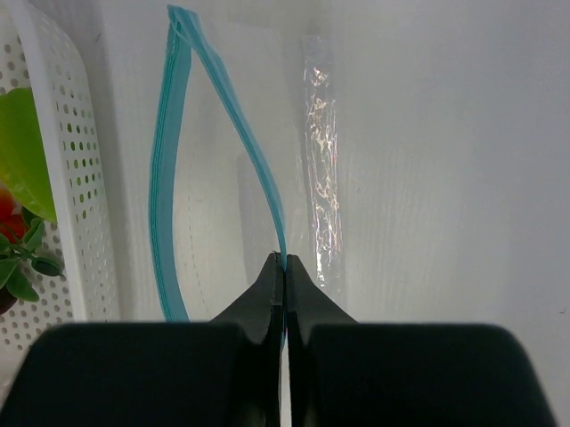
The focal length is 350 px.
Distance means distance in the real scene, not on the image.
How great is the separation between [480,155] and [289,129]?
0.151 meters

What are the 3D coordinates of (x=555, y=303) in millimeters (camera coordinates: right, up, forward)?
(233, -76, 301)

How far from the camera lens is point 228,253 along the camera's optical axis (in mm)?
297

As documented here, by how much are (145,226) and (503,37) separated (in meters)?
0.311

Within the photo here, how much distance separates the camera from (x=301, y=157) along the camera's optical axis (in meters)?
0.275

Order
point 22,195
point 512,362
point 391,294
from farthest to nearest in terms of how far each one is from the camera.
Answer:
1. point 391,294
2. point 22,195
3. point 512,362

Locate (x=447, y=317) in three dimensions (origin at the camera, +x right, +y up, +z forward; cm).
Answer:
(14.1, -8.9, 30.7)

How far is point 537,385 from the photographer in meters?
0.032

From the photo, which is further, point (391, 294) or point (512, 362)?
point (391, 294)

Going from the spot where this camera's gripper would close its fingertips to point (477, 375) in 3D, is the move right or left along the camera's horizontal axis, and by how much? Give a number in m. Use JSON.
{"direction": "right", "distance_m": 0.019}

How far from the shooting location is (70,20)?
25.3 cm

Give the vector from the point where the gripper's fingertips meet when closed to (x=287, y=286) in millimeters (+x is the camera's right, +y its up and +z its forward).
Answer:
(1, -2, -43)

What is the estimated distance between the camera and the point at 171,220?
291 mm

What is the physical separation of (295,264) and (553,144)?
256 mm

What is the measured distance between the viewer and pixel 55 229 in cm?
29.2

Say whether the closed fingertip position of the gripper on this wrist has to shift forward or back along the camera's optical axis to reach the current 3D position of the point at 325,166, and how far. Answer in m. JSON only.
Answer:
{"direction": "forward", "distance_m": 0.127}

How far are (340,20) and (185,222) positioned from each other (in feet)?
0.642

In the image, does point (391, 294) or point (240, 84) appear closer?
point (240, 84)

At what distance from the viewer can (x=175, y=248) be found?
0.298 meters

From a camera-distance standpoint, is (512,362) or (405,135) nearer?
(512,362)

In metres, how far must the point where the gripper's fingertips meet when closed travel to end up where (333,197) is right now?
0.143

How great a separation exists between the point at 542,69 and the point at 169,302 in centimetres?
35.1

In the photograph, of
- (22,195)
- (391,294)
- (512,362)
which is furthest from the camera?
(391,294)

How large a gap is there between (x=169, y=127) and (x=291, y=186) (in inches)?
4.16

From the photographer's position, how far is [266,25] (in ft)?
0.823

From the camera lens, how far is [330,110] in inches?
10.43

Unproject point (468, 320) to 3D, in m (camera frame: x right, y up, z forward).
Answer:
(0.160, -0.092, 0.308)
